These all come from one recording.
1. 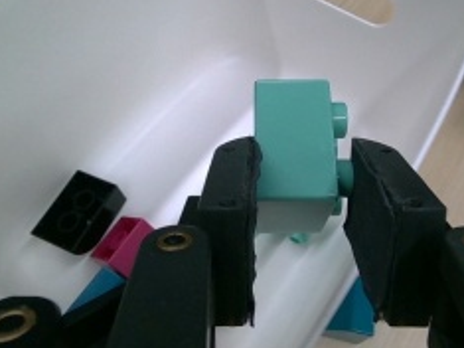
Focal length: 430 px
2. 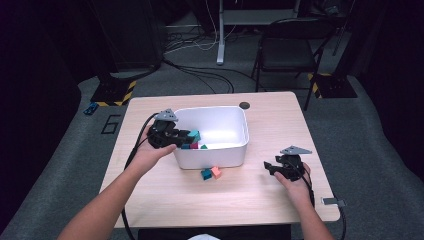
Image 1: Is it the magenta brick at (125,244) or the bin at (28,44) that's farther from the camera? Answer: The magenta brick.
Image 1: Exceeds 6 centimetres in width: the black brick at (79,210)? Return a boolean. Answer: False
